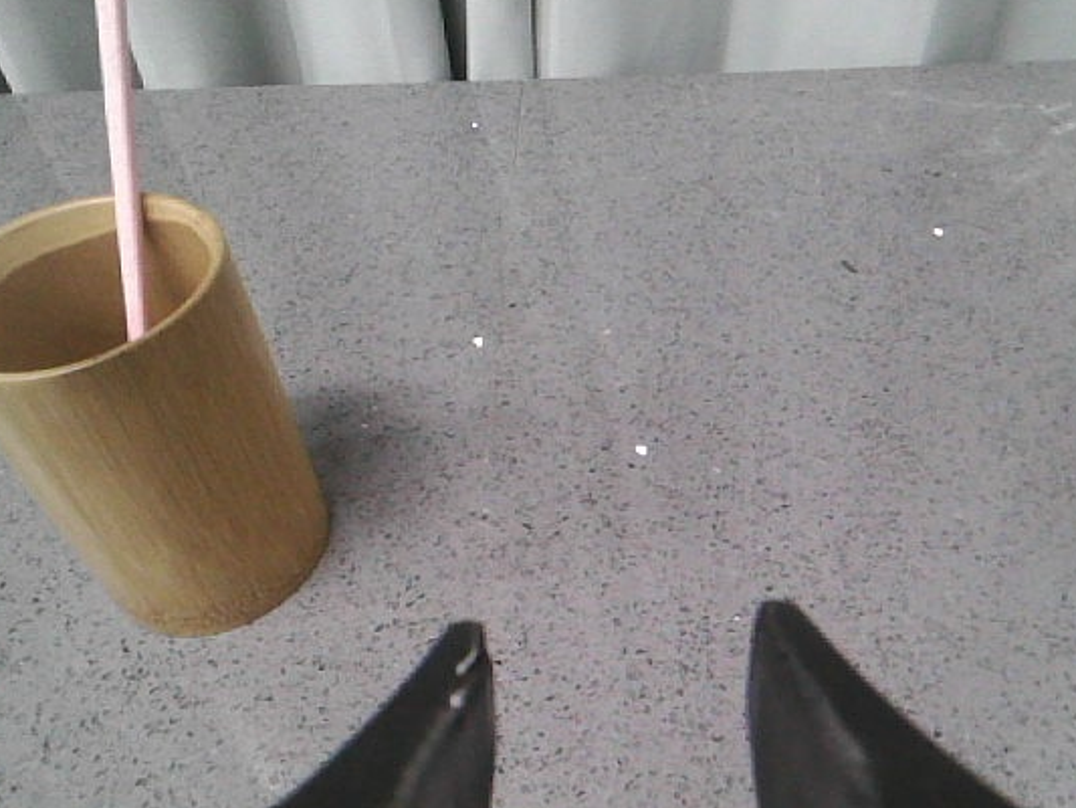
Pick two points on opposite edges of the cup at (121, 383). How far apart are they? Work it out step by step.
Real size ≈ 14.5 cm
Opposite edges: (54, 207), (217, 631)
Size in pixels = √((217 - 54)² + (631 - 207)²) = 454 px
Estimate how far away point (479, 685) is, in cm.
9.5
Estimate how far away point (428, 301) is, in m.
0.466
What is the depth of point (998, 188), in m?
0.517
